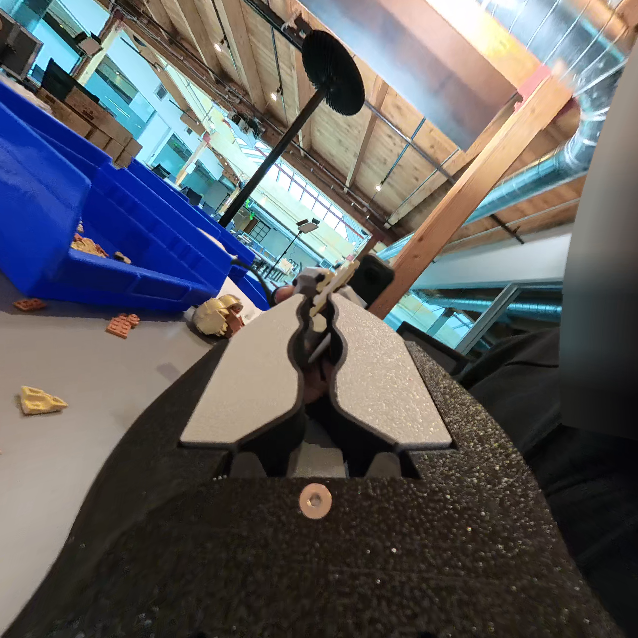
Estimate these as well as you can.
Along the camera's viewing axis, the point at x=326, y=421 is 1.2ft out.
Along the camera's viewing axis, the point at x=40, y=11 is 14.2ft out.
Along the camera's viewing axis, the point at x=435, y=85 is 5.9ft out.
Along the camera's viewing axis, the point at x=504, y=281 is 10.0ft out.
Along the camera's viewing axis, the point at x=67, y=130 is 1.2ft out.
